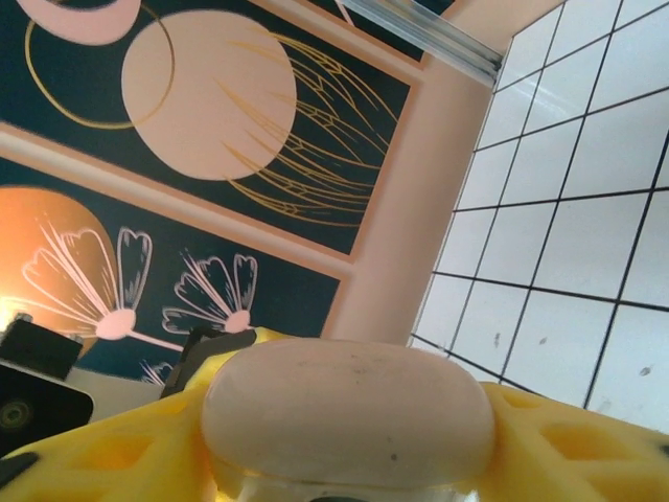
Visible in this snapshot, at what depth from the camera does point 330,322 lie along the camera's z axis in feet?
2.219

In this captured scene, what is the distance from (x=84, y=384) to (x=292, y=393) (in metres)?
0.108

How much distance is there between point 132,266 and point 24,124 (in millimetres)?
230

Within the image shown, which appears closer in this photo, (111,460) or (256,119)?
(111,460)

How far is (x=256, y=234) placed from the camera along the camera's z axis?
640 mm

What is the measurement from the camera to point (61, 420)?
12.2 cm

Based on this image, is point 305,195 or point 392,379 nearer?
point 392,379

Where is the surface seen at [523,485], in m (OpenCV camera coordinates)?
(0.030, 0.037, 0.065)

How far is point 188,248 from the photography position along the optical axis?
0.613m

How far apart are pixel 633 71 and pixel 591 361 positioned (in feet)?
0.961

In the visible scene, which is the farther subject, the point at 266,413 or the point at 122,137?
the point at 122,137

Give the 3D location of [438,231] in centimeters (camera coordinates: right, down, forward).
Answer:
(16.8, -3.8, 66.4)

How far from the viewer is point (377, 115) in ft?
2.253

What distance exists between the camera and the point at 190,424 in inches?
2.92

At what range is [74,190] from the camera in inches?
22.28

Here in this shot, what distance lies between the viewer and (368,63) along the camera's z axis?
26.71 inches

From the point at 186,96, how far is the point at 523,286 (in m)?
0.523

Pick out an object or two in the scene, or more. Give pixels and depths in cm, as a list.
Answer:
- pale charging case [345,392]: 7.1 cm
